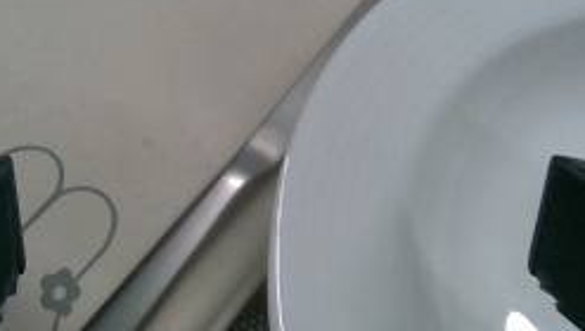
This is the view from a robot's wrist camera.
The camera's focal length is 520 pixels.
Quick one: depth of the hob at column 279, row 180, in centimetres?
hob not found
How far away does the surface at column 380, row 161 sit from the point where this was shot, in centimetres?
12.6 cm
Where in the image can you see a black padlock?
no black padlock in view
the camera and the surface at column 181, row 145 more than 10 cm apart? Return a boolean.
true
